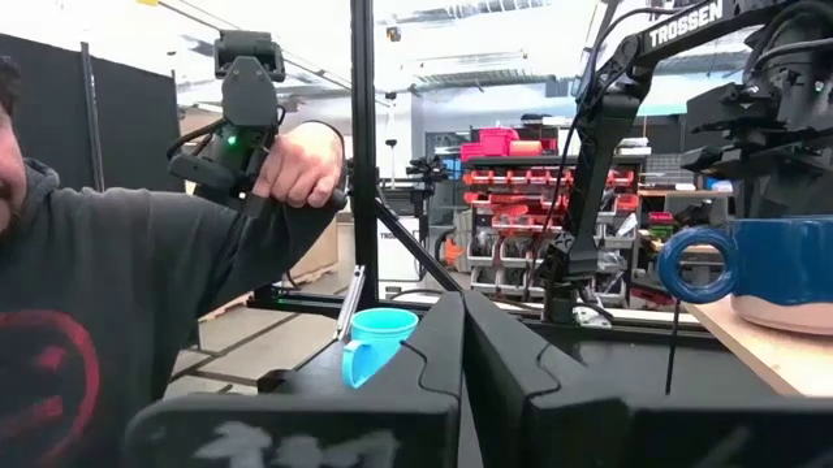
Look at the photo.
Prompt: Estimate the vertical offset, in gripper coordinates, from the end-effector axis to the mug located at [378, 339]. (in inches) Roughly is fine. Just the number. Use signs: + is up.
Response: -9

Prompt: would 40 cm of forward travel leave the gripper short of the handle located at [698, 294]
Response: Nope.

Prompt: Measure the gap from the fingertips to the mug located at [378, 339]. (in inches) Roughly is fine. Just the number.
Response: 16

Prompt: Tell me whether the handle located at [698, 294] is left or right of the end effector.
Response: right

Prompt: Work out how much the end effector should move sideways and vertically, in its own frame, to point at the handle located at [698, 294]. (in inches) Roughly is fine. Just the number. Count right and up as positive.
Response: [8, -4]

